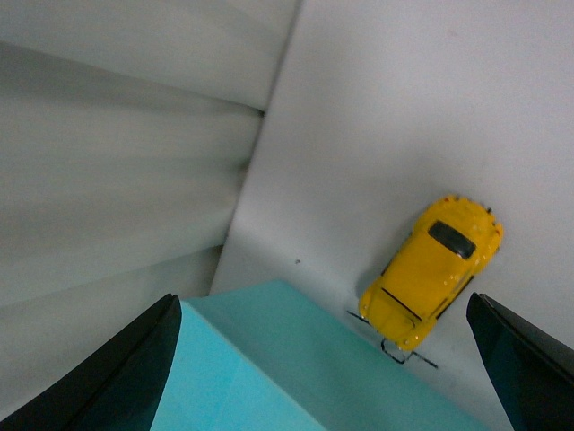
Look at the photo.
Q: Distance of the yellow beetle toy from the lens?
A: Approximately 0.202 m.
Q: Robot, how far are your fingertips from the turquoise bin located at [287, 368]?
A: Approximately 0.114 m.
Q: Do we move right or left to line up with the yellow beetle toy?
A: Right.
